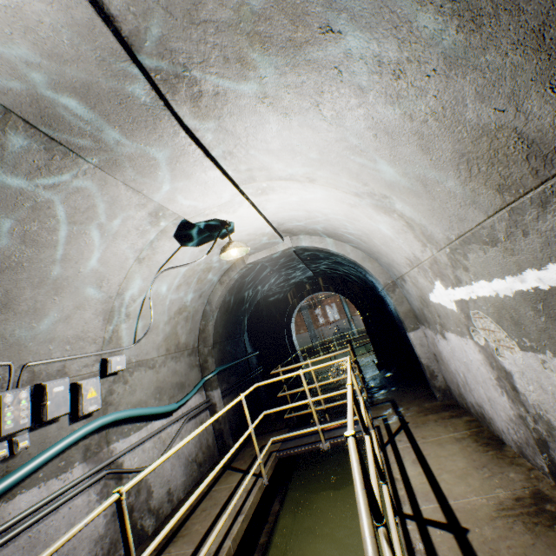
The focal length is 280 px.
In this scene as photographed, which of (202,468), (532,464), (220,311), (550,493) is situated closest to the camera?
(550,493)

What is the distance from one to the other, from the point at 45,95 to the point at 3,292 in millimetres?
1879

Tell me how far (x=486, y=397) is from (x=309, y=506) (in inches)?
141

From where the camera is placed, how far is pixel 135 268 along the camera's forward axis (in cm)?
387

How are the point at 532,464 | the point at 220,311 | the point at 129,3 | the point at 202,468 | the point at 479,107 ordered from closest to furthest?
1. the point at 479,107
2. the point at 129,3
3. the point at 532,464
4. the point at 202,468
5. the point at 220,311

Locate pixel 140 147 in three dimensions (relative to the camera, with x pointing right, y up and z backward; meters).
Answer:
(-1.13, 1.08, -2.29)

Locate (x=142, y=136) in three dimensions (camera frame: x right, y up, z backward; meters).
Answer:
(-1.07, 1.12, -2.20)

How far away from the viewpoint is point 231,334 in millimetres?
7914

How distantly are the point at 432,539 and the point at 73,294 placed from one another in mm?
4227

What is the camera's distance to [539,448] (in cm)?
246

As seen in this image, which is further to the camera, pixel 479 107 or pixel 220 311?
pixel 220 311

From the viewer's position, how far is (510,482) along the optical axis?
8.56 ft

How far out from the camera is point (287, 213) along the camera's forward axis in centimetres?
453

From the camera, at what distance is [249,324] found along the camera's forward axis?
36.6 feet

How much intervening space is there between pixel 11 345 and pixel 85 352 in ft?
2.79

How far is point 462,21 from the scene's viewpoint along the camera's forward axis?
1084 millimetres

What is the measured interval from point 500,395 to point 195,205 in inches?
155

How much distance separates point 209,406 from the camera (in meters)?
5.89

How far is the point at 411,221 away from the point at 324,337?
2501 cm

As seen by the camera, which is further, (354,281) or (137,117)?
(354,281)

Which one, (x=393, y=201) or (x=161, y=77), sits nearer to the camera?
(x=161, y=77)

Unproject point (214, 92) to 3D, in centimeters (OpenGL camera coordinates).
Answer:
(-47, 137, -205)

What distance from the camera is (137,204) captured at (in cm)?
314
